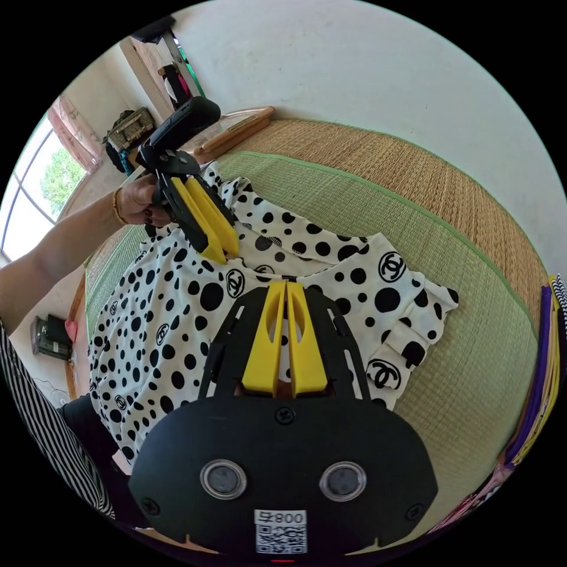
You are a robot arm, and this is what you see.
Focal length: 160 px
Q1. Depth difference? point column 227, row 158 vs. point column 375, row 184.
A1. I'd say 14.7 centimetres.

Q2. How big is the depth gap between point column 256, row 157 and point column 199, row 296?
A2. My estimate is 11.2 centimetres.

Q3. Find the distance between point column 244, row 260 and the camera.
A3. 22.0 centimetres.

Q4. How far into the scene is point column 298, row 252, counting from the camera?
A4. Roughly 20.4 centimetres.

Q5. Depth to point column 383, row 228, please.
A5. The camera is 19.6 centimetres from point column 383, row 228.

